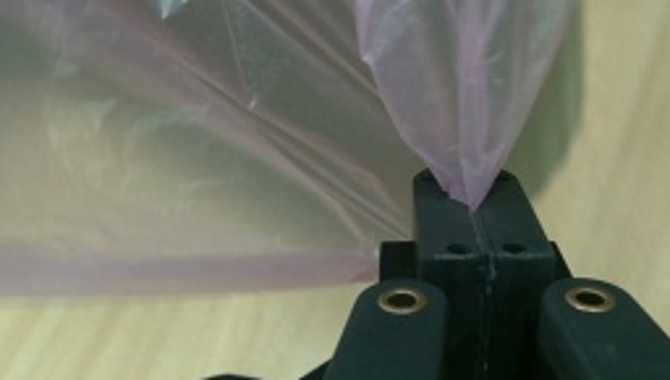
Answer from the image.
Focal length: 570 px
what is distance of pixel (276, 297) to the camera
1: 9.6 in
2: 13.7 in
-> 1
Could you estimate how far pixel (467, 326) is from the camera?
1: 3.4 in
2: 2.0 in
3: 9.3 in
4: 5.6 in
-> 1
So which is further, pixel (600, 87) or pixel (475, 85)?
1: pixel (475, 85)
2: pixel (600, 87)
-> 2
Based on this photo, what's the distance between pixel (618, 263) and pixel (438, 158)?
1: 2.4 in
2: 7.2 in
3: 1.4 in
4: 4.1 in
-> 4
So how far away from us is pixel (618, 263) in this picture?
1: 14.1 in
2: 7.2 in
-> 2
